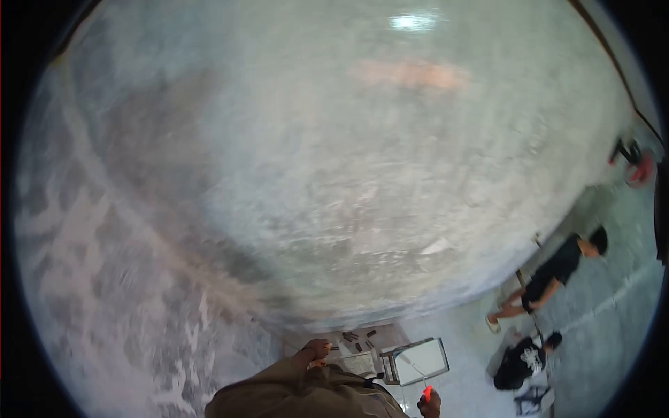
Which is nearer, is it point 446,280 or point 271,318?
point 446,280

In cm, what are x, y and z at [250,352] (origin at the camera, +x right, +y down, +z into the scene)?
(-63.8, 98.1, 113.8)

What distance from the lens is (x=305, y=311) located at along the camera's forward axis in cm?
127.1

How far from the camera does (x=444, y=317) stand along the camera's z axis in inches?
79.24

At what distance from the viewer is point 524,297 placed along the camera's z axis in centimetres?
147.3

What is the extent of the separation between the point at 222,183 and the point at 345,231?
15.13 inches

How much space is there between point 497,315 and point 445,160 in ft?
7.552

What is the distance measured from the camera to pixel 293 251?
0.704 m

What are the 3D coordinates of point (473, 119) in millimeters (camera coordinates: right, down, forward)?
(297, -208, 391)

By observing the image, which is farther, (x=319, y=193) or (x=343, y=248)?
(x=343, y=248)

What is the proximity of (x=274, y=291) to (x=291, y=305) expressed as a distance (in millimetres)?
270

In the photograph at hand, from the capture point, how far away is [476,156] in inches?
19.13

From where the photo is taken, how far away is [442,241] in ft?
2.637

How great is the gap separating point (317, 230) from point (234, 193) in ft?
0.874

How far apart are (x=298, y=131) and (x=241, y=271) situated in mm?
651

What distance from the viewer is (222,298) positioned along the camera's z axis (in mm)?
1005

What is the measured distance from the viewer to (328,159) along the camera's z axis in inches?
17.74

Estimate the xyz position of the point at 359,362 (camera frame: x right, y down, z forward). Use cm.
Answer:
(10.5, 98.6, 113.4)

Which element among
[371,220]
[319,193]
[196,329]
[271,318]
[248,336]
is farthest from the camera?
[271,318]

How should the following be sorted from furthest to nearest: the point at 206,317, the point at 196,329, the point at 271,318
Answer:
1. the point at 271,318
2. the point at 206,317
3. the point at 196,329

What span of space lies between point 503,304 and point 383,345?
142.8 centimetres

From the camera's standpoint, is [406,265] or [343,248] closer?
[343,248]

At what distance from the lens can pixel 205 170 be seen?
425 millimetres
